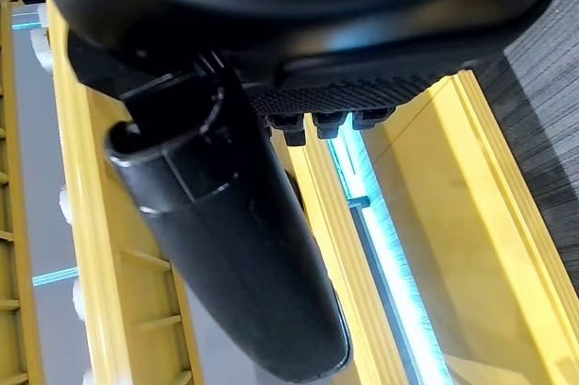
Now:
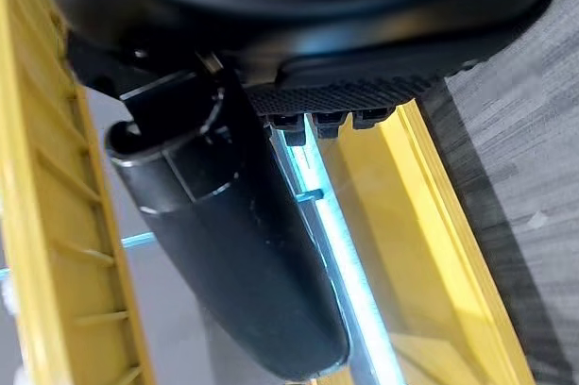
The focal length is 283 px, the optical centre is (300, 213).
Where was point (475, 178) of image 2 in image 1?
[557, 190]
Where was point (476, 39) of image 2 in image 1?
on the gripper
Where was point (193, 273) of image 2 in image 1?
on the gripper
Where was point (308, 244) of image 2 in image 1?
on the gripper
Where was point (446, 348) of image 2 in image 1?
[517, 380]
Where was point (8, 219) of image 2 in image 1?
[78, 226]
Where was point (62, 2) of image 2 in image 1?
on the gripper
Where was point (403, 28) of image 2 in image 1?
on the gripper
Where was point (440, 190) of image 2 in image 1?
[519, 202]
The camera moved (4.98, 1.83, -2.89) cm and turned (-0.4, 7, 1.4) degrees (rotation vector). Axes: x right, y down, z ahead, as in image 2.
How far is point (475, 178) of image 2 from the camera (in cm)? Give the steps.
Same point in image 1: (557, 190)
Lens distortion: small
Without the rotation = (557, 190) rotated by (0.4, -7, -1.4) degrees = (500, 185)
Shift in x = 500 - 475 = 25 px
Pixels from centre = 500 - 300 = 200 px
Depth = (focal length × move right - pixels from centre × move ahead) / shift = (283 × 4.98 - 200 × (-2.89)) / 25 = (1409.34 - (-578)) / 25 = 1987.34 / 25 = 79.5 cm
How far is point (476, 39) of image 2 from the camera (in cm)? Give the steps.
Same point in image 1: it moves with the camera, so can't triangulate
Depth ≈ 5.4 cm
